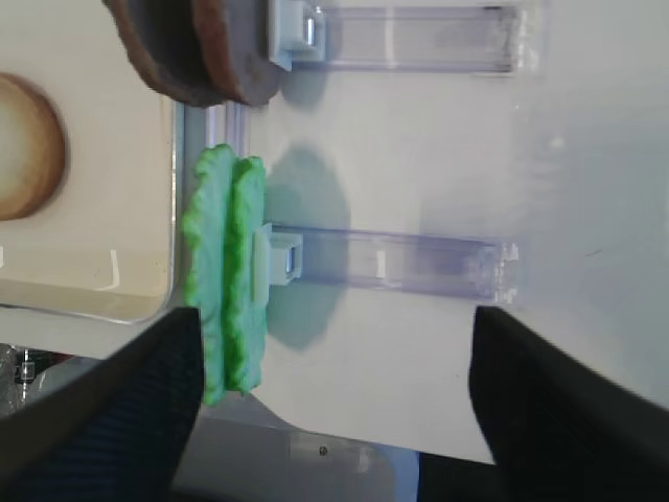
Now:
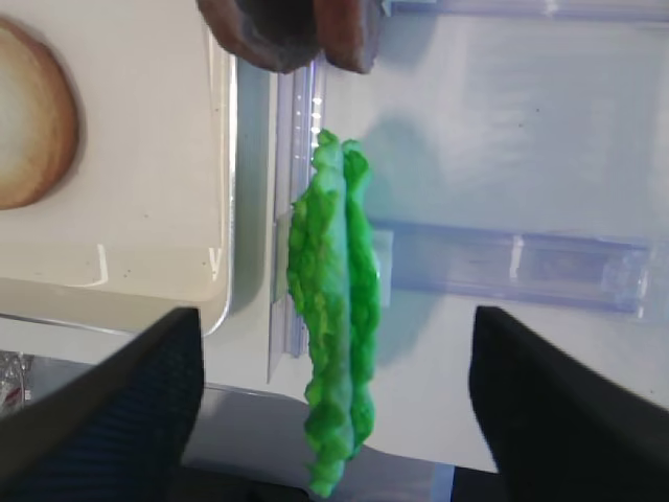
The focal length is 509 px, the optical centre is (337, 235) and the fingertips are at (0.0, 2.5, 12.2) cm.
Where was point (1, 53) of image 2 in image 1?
[8, 101]
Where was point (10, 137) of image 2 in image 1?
[10, 163]
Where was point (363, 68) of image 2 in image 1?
[248, 101]
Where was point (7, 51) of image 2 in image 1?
[13, 100]
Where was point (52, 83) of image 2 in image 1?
[46, 123]
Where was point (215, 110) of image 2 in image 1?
[167, 143]
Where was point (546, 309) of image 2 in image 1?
[428, 298]
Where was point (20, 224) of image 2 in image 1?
[15, 233]
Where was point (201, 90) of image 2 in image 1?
[154, 128]
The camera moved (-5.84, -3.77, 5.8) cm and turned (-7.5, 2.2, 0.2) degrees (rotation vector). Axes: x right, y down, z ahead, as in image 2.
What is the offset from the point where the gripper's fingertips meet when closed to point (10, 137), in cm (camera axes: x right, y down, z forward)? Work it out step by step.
In image 1: (10, 163)
Lens distortion: small
Corrected for the turn = (10, 163) rotated by (7.5, -2.2, -0.2) degrees = (-29, 92)
Parallax in y = 92 − 137 = -45 px
Pixels from centre = 92 − 235 = -143 px
Depth = (focal length × move down − pixels from centre × move ahead) ÷ parallax = (509 × (-3.77) − (-143) × 5.8) ÷ (-45) = (-1918.93 − (-829.4)) ÷ (-45) = -1089.53 ÷ (-45) = 24.2 cm
Right of the camera ≈ -15.4 cm
Down from the camera ≈ -4.6 cm
Offset = (right, down, depth) − fingertips = (-15.4, -4.6, 24.2) − (0.0, 2.5, 12.2) = (-15.4, -7.1, 12.0) cm
Between the fingers? no
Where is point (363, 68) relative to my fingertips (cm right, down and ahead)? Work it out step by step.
In image 1: (248, 101)
Lens distortion: small
Corrected for the turn = (248, 101) rotated by (7.5, -2.2, -0.2) degrees = (223, 26)
Parallax in x = 223 − 363 = -140 px
Pixels from centre = 223 − 337 = -114 px
Depth = (focal length × move right − pixels from centre × move ahead) ÷ parallax = (509 × (-5.84) − (-114) × 5.8) ÷ (-140) = (-2972.56 − (-661.2)) ÷ (-140) = -2311.36 ÷ (-140) = 16.5 cm
Right of the camera = (x − centre x) × depth ÷ focal length = (363 − 337) × 16.5 ÷ 509 = 0.8 cm
Down from the camera = (y − centre y) × depth ÷ focal length = (68 − 235) × 16.5 ÷ 509 = -5.4 cm
Offset = (right, down, depth) − fingertips = (0.8, -5.4, 16.5) − (0.0, 2.5, 12.2) = (0.8, -7.9, 4.3) cm
Between the fingers? no
